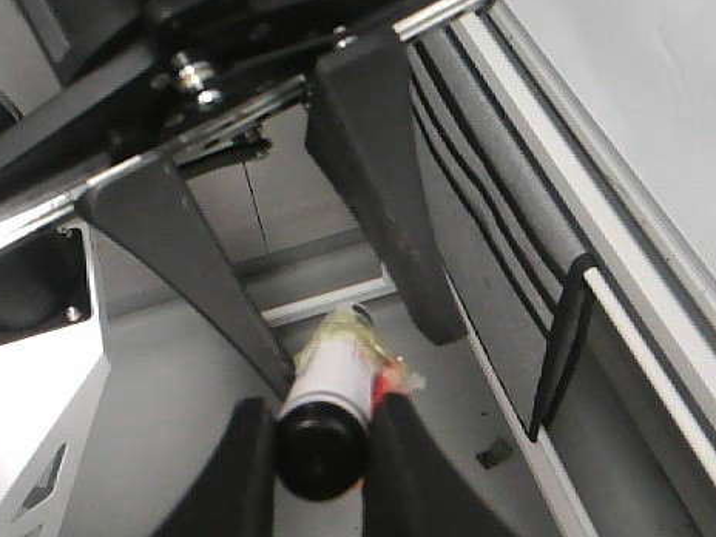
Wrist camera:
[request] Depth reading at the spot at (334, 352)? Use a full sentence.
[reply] The camera is separated from the spot at (334, 352) by 13.7 cm.
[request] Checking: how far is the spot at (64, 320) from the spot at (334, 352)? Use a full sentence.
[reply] The spot at (64, 320) and the spot at (334, 352) sit about 38.3 cm from each other.
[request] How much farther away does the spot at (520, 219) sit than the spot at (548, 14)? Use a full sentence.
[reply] Measured from the camera, the spot at (520, 219) sits behind the spot at (548, 14) by 12.5 cm.
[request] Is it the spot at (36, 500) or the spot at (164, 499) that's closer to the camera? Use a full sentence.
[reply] In the depth comparison of the spot at (36, 500) and the spot at (164, 499), the closer one is the spot at (36, 500).
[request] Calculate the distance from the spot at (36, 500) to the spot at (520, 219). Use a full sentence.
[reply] The distance from the spot at (36, 500) to the spot at (520, 219) is 38.9 cm.
